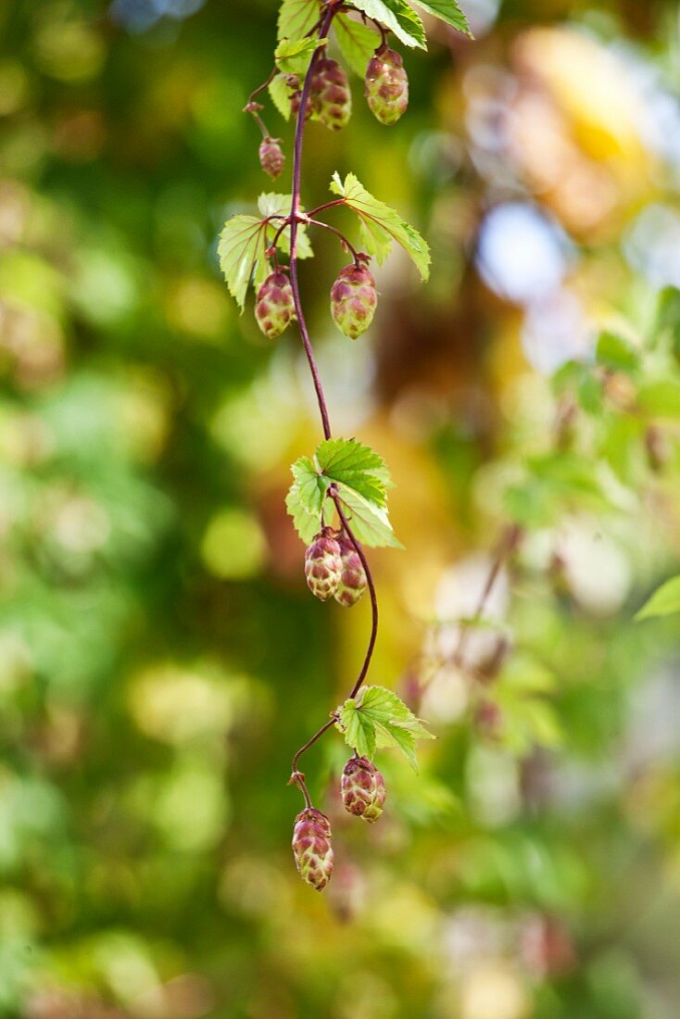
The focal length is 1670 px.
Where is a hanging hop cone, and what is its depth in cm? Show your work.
Pixel: (313, 848)
Edge pixels: (308, 807), (317, 890)
Apparent size = sqrt((317 - 308)^2 + (890 - 807)^2) = 83 px
True size: about 3.2 cm
Distance from the camera = focal length * true size / apparent size = 1670 * 3.2 / 83 = 64.4 cm
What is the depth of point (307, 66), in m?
0.674
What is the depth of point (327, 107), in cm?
68.4
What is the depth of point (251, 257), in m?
0.693
